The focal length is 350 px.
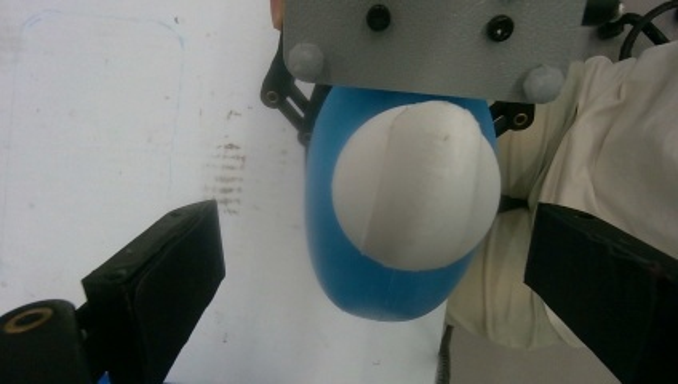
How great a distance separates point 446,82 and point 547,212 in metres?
0.043

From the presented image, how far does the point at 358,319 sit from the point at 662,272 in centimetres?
31.6

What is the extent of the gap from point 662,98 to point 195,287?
450mm

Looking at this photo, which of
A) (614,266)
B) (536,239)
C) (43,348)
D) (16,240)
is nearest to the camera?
(43,348)

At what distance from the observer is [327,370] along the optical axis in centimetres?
35.8

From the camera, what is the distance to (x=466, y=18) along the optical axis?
71mm

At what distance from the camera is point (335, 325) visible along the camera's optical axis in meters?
0.356

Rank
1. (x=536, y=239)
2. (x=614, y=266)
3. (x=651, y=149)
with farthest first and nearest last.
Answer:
(x=651, y=149)
(x=536, y=239)
(x=614, y=266)

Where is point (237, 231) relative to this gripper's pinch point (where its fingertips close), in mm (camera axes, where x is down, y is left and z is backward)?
(34, 114, -245)

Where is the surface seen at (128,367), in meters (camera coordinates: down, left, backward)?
(0.032, 0.038, -0.062)

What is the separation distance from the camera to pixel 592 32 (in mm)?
942

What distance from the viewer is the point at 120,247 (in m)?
0.366

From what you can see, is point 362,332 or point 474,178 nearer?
point 474,178

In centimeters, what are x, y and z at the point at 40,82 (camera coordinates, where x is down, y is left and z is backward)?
(-11.5, 31.2, -36.1)

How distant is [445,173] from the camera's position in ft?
0.232

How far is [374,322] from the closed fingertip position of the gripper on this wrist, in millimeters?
273

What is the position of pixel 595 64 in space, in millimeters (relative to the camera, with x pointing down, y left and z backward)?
(-161, -327, -435)

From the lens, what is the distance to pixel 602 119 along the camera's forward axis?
0.395 m

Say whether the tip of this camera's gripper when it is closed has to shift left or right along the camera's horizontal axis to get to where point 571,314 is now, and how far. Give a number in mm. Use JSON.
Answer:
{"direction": "right", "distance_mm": 46}

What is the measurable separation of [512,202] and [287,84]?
0.484m

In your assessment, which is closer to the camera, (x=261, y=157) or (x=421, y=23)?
(x=421, y=23)

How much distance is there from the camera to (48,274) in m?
0.372

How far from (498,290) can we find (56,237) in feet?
1.702

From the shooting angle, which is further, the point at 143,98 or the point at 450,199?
the point at 143,98

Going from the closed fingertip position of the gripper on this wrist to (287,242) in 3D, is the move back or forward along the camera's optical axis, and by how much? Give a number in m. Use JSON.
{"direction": "forward", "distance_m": 0.242}

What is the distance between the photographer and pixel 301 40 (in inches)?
3.43

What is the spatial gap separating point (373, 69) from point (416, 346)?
332 mm
